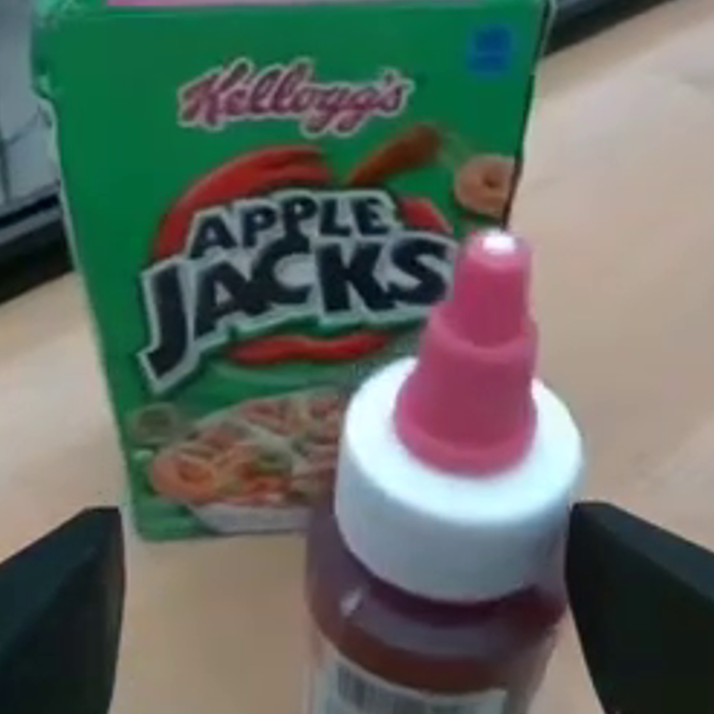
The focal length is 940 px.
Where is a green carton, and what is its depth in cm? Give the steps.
Position in the image: (290, 221)
Edge pixels: (68, 215), (508, 220)
Size in the image = sqrt((508 - 68)**2 + (220 - 215)**2) = 440 px
Actual size ~ 7.4 cm
Distance from the camera = focal length * actual size / size in the image = 940 * 7.4 / 440 = 15.8 cm
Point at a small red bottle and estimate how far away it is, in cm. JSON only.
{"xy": [443, 602], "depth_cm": 11.0}
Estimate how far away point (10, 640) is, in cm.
7.2
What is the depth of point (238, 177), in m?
0.15
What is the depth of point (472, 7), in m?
0.13
